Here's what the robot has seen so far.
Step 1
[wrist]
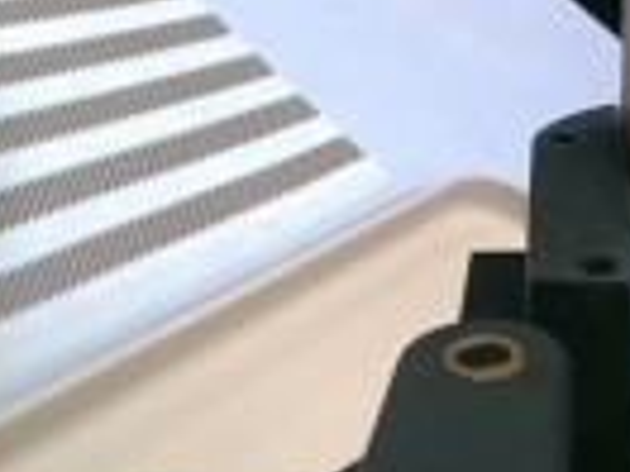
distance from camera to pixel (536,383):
69 mm
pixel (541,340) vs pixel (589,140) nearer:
pixel (541,340)
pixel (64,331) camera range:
269 mm
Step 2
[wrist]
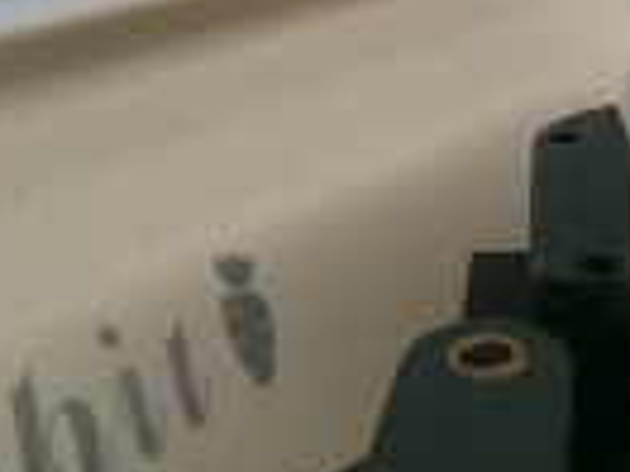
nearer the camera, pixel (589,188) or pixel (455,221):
pixel (589,188)
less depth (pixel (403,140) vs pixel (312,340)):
pixel (312,340)
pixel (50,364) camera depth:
143 mm
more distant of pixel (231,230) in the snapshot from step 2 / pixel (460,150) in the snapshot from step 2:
pixel (460,150) in the snapshot from step 2
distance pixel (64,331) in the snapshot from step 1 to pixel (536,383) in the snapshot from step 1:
213 mm
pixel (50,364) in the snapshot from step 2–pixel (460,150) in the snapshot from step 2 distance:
94 mm
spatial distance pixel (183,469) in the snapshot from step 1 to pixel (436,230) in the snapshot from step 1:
136 mm
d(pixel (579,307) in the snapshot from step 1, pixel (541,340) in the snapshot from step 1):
6 mm
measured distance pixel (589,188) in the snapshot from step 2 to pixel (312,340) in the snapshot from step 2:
80 mm
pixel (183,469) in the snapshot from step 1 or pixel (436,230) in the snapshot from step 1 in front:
pixel (183,469) in the snapshot from step 1
